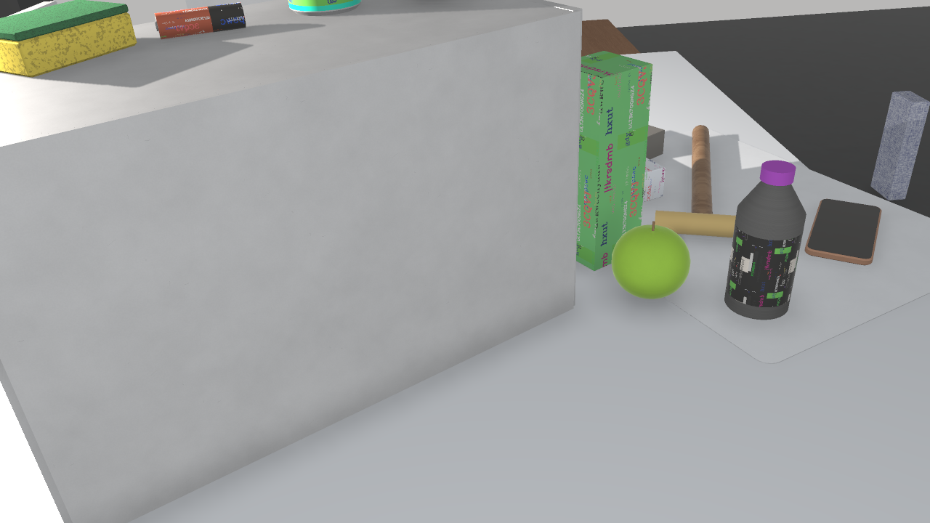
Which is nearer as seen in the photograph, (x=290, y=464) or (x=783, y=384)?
(x=290, y=464)

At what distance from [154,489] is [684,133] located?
92.7 centimetres

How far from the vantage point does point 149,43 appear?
634 millimetres

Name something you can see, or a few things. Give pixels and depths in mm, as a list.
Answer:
- bottle [766, 245]: 733 mm
- hammer [700, 197]: 960 mm

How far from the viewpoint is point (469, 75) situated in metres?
0.615

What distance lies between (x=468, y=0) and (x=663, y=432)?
0.422 meters

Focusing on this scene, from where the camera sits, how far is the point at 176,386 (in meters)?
0.569

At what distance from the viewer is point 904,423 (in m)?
0.640

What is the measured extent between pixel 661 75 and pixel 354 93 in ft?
3.429

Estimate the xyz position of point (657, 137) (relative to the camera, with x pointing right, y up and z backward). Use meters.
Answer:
(0.278, 0.179, -1.121)

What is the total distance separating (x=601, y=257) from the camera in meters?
0.867

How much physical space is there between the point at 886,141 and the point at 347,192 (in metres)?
2.875

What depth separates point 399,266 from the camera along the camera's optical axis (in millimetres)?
650

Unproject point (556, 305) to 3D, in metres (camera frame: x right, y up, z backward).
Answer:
(0.094, -0.045, -0.792)

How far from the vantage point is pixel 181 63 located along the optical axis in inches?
22.71

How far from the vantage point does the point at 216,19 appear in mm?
645

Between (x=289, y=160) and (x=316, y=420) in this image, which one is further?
(x=316, y=420)

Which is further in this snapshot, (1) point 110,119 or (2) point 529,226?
(2) point 529,226
